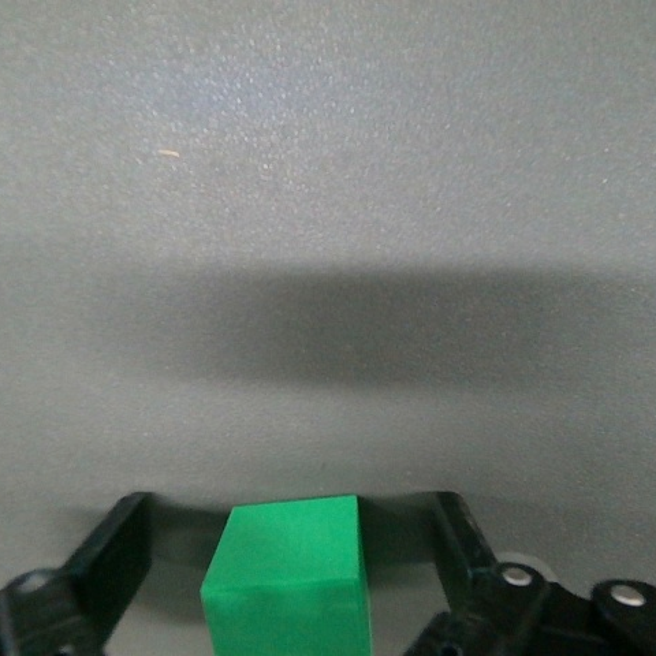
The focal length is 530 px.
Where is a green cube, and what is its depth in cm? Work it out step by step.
Position in the image: (283, 591)
Edge pixels: (201, 590), (364, 575)
Span in pixels = √((364 - 201)² + (590 - 575)²) = 164 px
Physical span ≈ 3.5 cm
Distance = focal length · physical span / span in pixels = 530 · 3.5 / 164 = 11.3 cm
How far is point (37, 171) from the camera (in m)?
0.126
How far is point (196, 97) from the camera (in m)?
0.121
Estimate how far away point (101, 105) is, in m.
0.122
